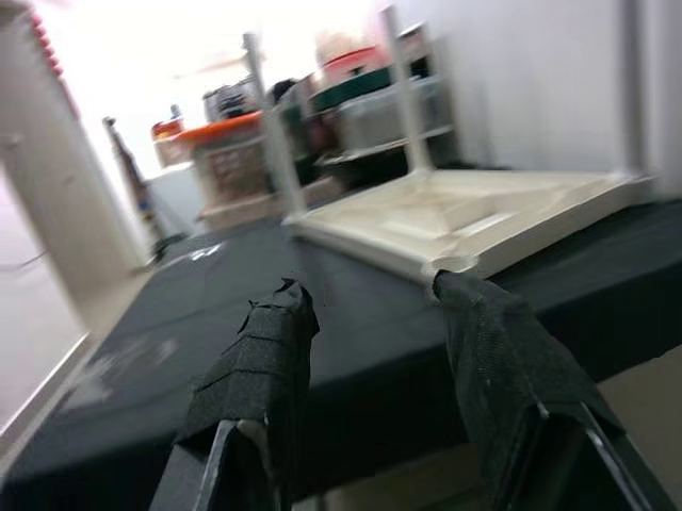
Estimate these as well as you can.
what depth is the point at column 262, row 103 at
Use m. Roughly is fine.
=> 0.83 meters
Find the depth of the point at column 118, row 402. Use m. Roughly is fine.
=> 0.45 meters
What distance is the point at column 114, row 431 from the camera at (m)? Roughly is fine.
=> 0.40 meters
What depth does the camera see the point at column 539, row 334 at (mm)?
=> 72 millimeters
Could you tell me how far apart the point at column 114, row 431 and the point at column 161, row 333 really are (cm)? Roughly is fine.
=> 20 centimeters
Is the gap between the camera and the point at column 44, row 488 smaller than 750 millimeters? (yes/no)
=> yes
